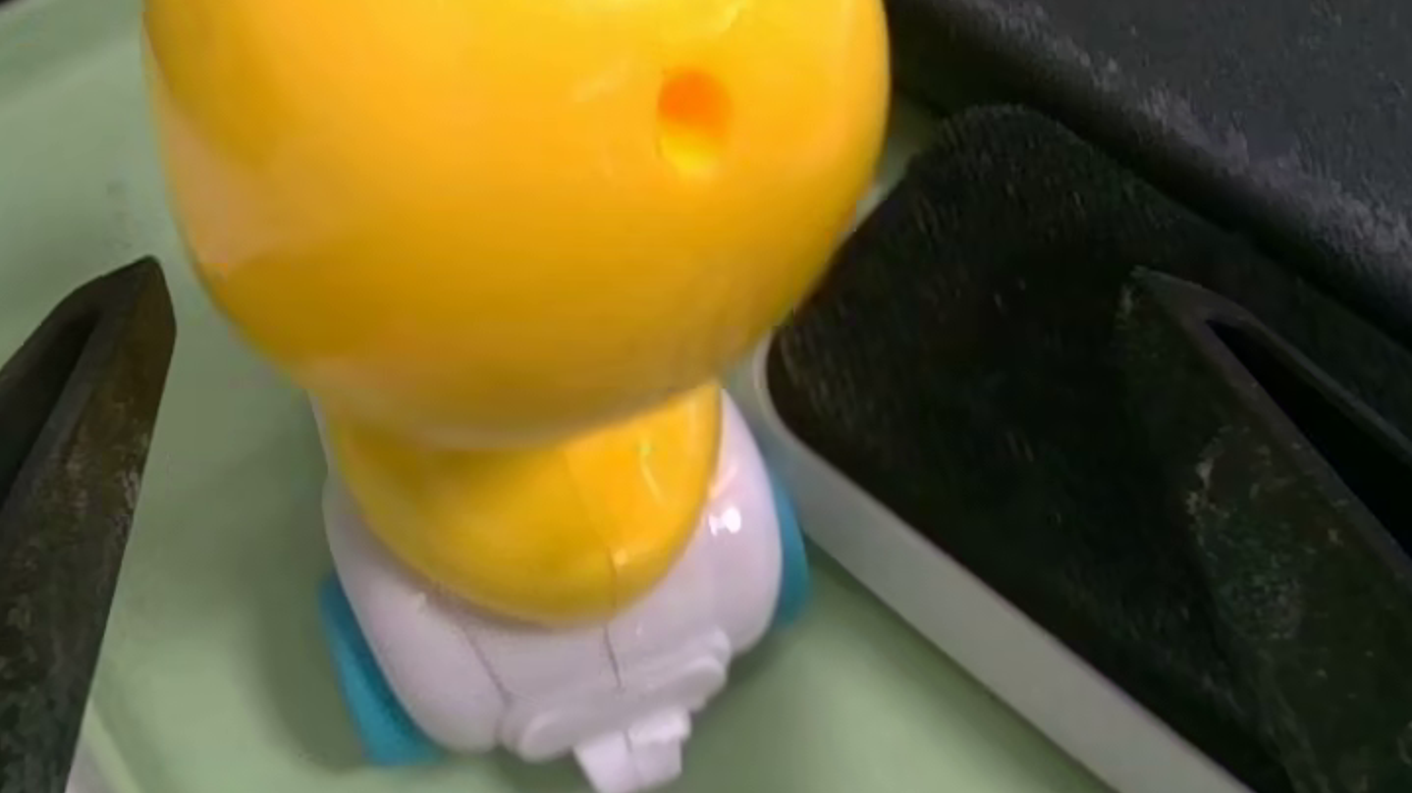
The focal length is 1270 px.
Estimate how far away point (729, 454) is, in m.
0.14
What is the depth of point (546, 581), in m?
0.12
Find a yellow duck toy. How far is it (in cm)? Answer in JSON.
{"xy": [519, 59], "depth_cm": 6.8}
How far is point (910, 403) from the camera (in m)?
0.15
